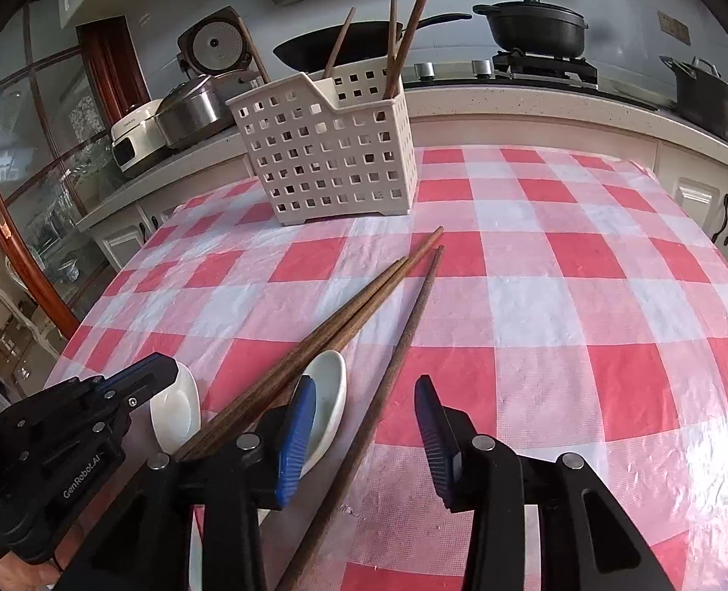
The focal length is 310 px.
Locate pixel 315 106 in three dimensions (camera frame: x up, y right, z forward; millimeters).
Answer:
(156, -39, 215)

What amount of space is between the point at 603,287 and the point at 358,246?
7.59 inches

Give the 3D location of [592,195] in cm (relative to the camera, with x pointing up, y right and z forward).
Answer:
(11.1, 24.3, 24.7)

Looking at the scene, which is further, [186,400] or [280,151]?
[280,151]

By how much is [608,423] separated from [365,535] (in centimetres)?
12.4

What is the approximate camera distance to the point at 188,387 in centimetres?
16.1

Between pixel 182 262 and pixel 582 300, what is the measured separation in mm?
395

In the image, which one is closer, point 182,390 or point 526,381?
point 526,381

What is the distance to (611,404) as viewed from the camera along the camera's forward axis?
10.8 cm

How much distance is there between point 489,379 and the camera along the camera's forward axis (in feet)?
0.459

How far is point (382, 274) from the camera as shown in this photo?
21.1cm

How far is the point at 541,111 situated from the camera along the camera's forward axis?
1.043 ft

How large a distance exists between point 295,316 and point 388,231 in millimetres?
111

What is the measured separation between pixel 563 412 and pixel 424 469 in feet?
0.237

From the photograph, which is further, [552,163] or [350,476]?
[552,163]

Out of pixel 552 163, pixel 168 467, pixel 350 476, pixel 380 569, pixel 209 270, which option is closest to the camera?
pixel 168 467

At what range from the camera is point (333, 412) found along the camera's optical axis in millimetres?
131

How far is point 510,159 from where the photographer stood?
340mm

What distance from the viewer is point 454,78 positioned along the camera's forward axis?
0.409 meters

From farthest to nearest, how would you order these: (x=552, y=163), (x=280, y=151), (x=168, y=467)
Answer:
(x=552, y=163) > (x=280, y=151) > (x=168, y=467)

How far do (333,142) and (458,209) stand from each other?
0.414 ft

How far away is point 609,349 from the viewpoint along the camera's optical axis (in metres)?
0.129

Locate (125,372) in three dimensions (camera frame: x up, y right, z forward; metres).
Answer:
(-0.041, -0.134, 0.129)
